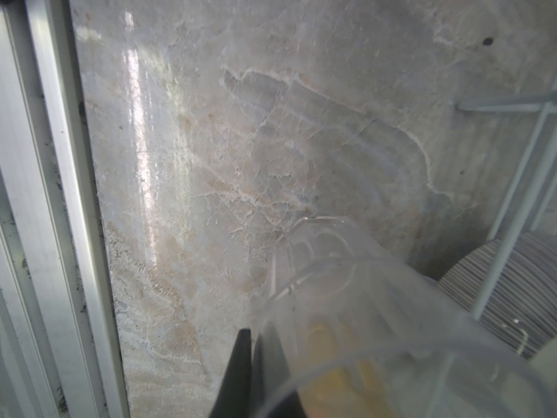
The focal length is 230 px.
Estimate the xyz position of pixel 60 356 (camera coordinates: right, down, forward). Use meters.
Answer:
(-0.159, 0.101, 0.156)

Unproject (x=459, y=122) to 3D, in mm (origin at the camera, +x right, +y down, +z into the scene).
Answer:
(110, -50, 155)

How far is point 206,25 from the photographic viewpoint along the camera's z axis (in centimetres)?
11.2

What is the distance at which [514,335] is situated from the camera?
0.430ft

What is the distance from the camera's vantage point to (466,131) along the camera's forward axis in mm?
158

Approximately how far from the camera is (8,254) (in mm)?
127

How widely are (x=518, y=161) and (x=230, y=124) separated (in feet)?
0.63

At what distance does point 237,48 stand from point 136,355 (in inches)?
8.10

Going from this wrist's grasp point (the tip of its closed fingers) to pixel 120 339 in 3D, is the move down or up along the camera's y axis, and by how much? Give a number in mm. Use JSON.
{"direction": "down", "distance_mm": 39}

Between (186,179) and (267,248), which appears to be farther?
(267,248)

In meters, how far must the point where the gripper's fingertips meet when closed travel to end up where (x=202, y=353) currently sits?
0.11

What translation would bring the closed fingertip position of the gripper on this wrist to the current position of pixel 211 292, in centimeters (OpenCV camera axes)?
(-3.8, 0.5, 6.8)

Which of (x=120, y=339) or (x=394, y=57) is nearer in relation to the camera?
(x=394, y=57)

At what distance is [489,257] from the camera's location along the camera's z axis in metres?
0.15

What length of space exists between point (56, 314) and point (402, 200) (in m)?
0.25

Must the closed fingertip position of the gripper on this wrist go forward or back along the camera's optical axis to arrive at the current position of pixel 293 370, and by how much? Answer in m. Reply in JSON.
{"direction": "back", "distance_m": 0.024}

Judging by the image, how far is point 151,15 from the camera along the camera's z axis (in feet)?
0.35

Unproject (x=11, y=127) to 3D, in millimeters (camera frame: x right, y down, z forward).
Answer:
(-139, -40, 108)

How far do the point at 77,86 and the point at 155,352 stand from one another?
6.76 inches

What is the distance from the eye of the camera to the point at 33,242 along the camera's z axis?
128 millimetres

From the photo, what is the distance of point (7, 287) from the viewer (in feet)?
0.44

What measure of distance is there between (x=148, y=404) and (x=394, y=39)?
0.974 feet

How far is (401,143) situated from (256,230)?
0.340 feet

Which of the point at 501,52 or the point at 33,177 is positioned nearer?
the point at 33,177

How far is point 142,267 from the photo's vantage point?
146mm
